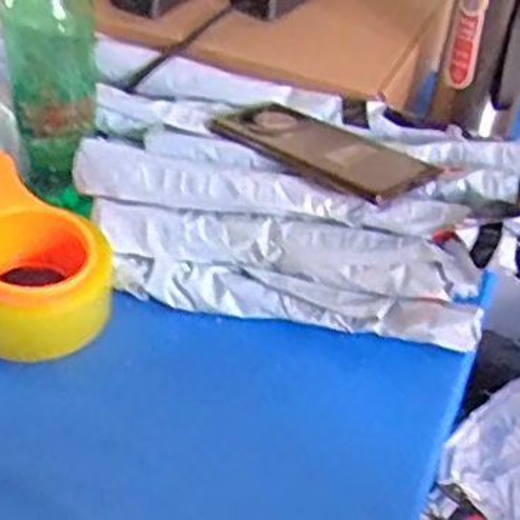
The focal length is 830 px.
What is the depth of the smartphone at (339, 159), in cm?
61.6
